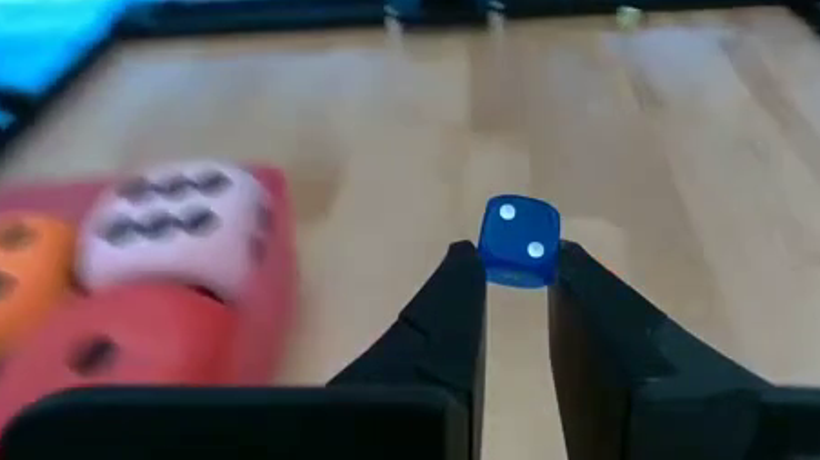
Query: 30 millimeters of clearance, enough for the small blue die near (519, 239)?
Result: Yes
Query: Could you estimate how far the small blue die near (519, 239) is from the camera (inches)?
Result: About 4.0 inches.
